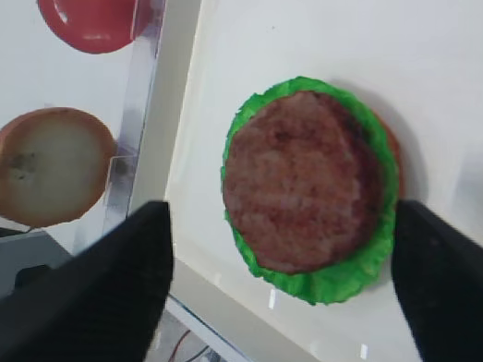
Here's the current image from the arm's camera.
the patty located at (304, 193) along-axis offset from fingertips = 0.086 meters
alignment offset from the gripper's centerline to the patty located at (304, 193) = 0.011 meters right, 0.036 meters down
